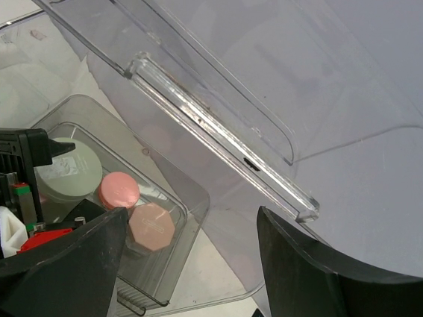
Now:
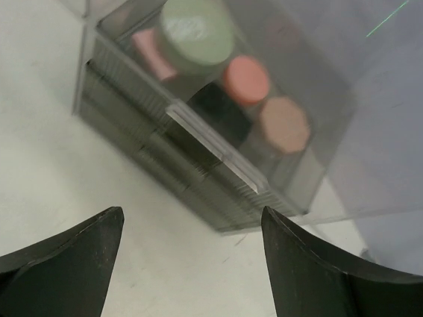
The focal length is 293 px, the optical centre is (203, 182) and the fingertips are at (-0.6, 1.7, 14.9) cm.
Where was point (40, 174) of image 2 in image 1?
out of view
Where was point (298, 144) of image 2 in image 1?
[165, 240]
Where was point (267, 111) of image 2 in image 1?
[133, 218]
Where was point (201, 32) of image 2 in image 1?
[73, 168]
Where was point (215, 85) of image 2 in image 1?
[88, 201]
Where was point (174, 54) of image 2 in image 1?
[44, 188]
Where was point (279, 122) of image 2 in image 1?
[145, 225]
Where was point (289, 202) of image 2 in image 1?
[152, 298]
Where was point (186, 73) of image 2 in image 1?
[54, 200]
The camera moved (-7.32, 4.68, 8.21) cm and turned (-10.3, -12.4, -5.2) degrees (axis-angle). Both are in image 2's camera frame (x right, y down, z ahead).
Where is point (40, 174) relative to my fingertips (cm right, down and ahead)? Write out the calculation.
In image 1: out of view, so can't triangulate
Depth by eye ≈ 32.2 cm
Right of the camera ≈ -18.1 cm
Down from the camera ≈ -0.9 cm
Offset = (right, down, depth) − fingertips = (-18.1, -0.9, 32.2) − (-0.6, 1.7, 14.9) = (-17.5, -2.6, 17.3) cm
Between the fingers? no
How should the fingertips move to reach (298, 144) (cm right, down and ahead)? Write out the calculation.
In image 1: (165, 240)
Lens distortion: small
With the camera's turn undone = (165, 240) rotated by (10.3, 12.4, 5.2) degrees = (226, 186)
Parallax in x = 226 − 298 = -72 px
Pixels from centre = 226 − 203 = 23 px
Depth = (focal length × move right − pixels from centre × move ahead) / parallax = (293 × (-7.32) − 23 × 8.21) / (-72) = (-2144.76 − 188.83) / (-72) = -2333.59 / (-72) = 32.4 cm
Right of the camera = (x − centre x) × depth / focal length = (298 − 203) × 32.4 / 293 = 10.5 cm
Down from the camera = (y − centre y) × depth / focal length = (144 − 182) × 32.4 / 293 = -4.2 cm
Offset = (right, down, depth) − fingertips = (10.5, -4.2, 32.4) − (-0.6, 1.7, 14.9) = (11.1, -5.9, 17.5) cm
Between the fingers? no
